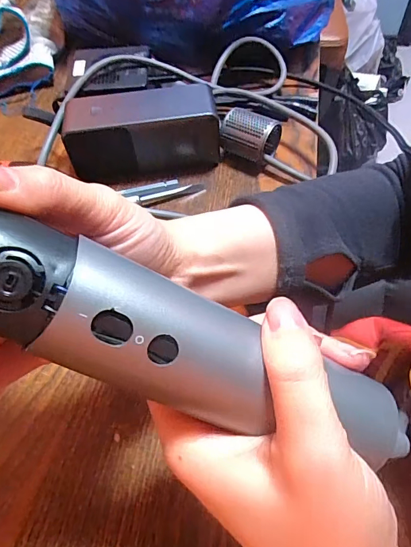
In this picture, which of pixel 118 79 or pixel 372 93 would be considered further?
pixel 372 93

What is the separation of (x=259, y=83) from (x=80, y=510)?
0.42 metres

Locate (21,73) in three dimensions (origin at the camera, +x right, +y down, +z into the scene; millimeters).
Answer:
(-199, -217, 429)

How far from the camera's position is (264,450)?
12.6 centimetres

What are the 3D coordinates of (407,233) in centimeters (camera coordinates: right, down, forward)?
(13.8, -2.7, 27.1)

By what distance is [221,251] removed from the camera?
0.657 feet

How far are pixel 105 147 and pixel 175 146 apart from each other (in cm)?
6.0

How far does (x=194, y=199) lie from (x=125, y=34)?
0.23 meters

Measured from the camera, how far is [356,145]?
4.051ft

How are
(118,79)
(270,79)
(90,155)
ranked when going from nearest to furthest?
(90,155), (118,79), (270,79)

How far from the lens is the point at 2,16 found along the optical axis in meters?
0.43

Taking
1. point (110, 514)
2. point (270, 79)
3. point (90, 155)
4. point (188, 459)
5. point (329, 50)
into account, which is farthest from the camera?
point (329, 50)

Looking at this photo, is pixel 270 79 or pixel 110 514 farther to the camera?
pixel 270 79

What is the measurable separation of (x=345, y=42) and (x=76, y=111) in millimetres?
971

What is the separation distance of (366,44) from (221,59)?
123.6 cm

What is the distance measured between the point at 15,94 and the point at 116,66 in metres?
0.14

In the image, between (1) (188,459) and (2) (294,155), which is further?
(2) (294,155)

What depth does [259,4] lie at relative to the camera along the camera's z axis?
0.39 meters

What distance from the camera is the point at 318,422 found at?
0.11m

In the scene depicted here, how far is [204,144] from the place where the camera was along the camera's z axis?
0.35 meters

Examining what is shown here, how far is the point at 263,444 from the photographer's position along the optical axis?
12.7cm

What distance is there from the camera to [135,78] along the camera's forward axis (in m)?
0.37

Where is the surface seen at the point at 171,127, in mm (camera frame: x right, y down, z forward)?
(-28, -121, 329)
